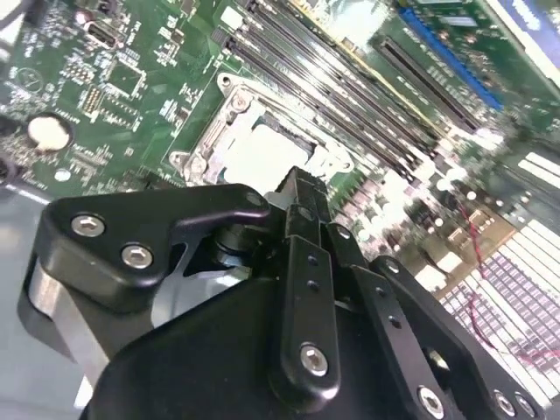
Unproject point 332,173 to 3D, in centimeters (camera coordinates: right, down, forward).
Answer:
(3.6, -2.3, 23.2)

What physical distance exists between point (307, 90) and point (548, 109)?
125 mm

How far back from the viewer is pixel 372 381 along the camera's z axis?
0.073 meters

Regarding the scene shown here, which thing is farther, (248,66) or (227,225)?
(248,66)

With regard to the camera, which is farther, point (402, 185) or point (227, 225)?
point (402, 185)

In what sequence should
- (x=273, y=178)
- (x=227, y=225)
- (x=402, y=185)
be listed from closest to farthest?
(x=227, y=225) → (x=273, y=178) → (x=402, y=185)

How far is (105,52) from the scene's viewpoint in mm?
182

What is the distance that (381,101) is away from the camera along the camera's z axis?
213 mm

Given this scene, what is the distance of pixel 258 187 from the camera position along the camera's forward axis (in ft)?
0.739

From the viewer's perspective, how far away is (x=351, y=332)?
8.5 centimetres

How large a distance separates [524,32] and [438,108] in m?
0.086

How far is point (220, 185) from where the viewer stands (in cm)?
11.1

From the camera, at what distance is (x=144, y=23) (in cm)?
17.7

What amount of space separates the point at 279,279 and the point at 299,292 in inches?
0.41

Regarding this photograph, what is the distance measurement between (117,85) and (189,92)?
1.53 inches

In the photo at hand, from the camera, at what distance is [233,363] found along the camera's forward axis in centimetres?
6.4

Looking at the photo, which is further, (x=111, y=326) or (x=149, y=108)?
(x=149, y=108)

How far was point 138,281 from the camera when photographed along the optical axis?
6.8cm

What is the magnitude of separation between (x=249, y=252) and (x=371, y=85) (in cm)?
14.5

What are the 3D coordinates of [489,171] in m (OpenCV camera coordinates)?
(0.155, -0.027, 0.253)

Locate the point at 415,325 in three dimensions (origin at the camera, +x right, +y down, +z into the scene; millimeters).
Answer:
(41, 35, 103)

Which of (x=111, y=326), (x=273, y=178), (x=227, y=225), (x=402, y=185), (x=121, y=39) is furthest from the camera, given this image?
(x=402, y=185)

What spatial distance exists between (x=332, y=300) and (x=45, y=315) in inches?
2.62
